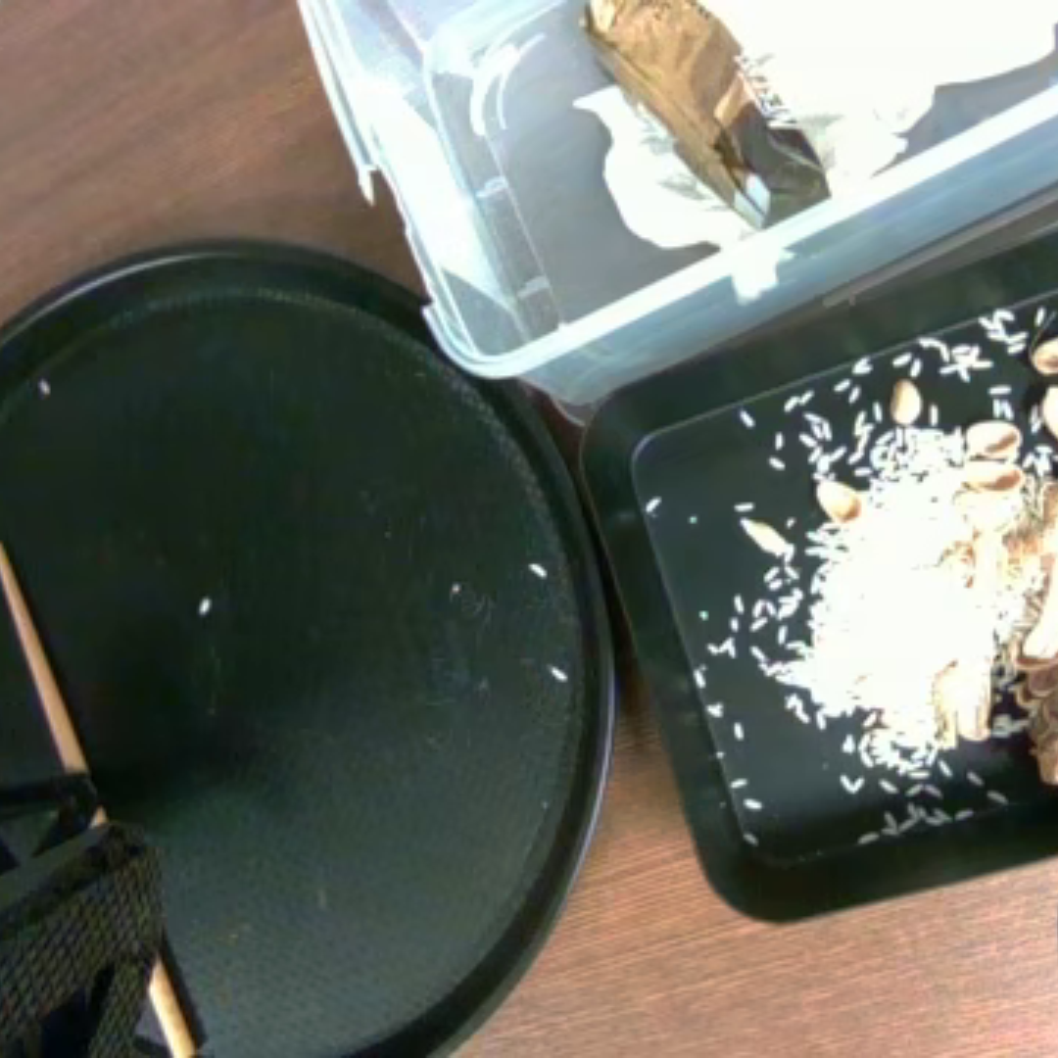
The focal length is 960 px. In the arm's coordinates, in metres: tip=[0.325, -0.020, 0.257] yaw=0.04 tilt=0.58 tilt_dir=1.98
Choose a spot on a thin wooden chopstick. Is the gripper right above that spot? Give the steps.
Thin wooden chopstick: at (63, 733)
Where the gripper would land: (775, 702)
Error right in the picture ≈ -0.309 m
Error up in the picture ≈ -0.022 m
Picture right, in the arm's axes = (cos(yaw), sin(yaw)) = (cos(0.04), sin(0.04)) = (0.999, 0.040)
Picture up, in the arm's axes = (-sin(yaw), cos(yaw)) = (-0.040, 0.999)
Move = error right × picture right + error up × picture up = -0.309 × (0.999, 0.040) + (-0.022) × (-0.040, 0.999) = (-0.308, -0.034) m
New position = tip + move = (0.325, -0.020) + (-0.308, -0.034) = (0.017, -0.054) m
Length of the move = √((-0.308)² + (-0.034)²) = 0.310 m
Lined up (within 0.02 m)? 0.310 ≥ 0.02, so no
